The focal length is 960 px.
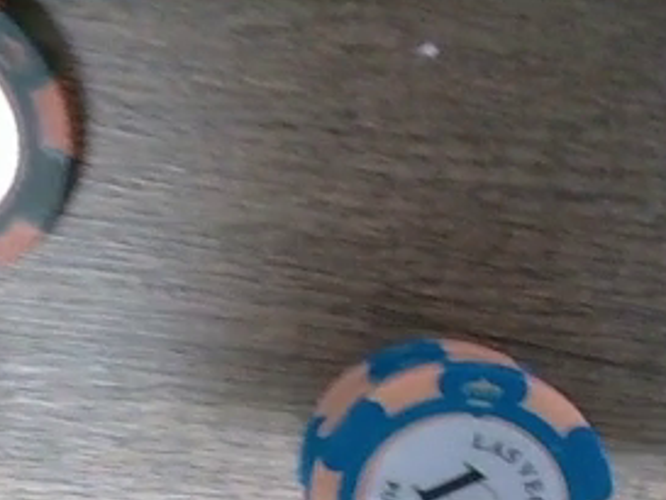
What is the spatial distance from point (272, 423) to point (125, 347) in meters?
0.024

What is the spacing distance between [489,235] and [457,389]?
24mm

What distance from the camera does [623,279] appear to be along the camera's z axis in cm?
13.1

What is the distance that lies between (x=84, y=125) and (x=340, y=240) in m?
0.037

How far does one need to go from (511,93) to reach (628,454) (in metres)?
0.055

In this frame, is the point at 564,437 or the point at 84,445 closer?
the point at 564,437

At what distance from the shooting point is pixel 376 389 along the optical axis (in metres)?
0.120

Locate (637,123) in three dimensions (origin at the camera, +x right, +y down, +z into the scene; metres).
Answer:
(0.040, -0.017, 0.127)

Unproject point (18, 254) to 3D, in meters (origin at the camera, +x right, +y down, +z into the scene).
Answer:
(-0.043, 0.001, 0.132)

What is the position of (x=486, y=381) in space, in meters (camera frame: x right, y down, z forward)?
(0.019, 0.016, 0.118)

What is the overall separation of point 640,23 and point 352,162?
0.134 feet

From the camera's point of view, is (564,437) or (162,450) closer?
(564,437)

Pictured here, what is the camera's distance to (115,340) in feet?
0.451

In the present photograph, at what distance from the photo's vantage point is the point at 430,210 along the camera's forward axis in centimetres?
13.1

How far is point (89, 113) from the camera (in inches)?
5.17

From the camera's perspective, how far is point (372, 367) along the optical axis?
129mm

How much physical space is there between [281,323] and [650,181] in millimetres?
54

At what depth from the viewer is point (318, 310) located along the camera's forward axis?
134mm

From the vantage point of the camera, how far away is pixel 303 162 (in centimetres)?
13.1

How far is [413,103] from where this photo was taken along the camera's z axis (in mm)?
128
